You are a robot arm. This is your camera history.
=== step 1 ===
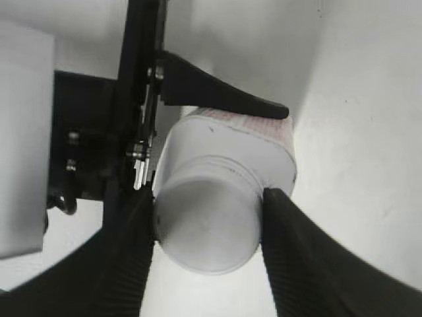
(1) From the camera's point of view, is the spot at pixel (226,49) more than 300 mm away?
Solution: No
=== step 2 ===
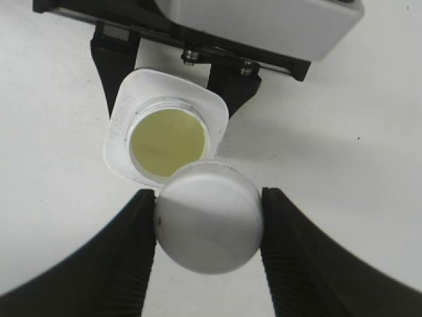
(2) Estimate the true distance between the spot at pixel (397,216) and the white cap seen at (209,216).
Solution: 289 mm
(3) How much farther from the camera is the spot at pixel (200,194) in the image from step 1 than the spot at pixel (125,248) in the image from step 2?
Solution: 27 mm
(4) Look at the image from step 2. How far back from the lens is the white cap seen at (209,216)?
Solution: 110 mm
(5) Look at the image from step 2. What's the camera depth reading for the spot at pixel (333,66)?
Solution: 280 mm
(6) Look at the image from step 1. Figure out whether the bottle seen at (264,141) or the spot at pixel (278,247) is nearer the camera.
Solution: The spot at pixel (278,247)
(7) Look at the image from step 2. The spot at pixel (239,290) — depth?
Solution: 317 mm
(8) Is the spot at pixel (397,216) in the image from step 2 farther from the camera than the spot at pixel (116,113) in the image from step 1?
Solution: Yes
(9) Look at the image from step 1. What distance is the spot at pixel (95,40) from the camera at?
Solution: 225 mm
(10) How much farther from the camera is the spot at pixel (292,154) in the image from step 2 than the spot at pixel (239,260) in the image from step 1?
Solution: 181 mm
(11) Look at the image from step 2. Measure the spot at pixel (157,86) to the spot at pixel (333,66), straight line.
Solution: 181 mm
